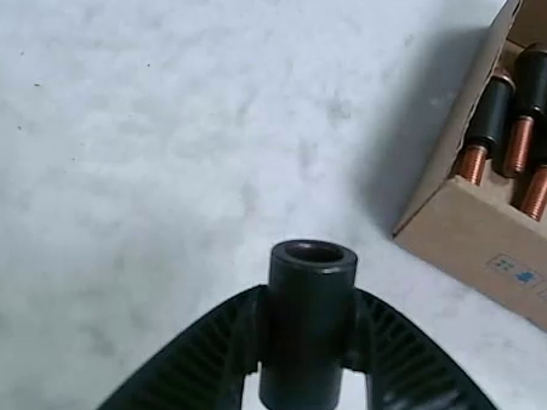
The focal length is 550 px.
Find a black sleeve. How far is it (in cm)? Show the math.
Position in the image: (308, 349)
Opposite edges: (269, 326), (353, 334)
Size in pixels = √((353 - 269)² + (334 - 326)²) = 84 px
True size ≈ 1.9 cm
Depth = focal length · true size / size in pixels = 550 · 1.9 / 84 = 12.4 cm
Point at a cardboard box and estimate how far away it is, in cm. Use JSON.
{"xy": [543, 277], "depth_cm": 18.7}
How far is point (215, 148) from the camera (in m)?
0.23
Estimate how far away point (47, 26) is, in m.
0.24
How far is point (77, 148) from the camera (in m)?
0.22
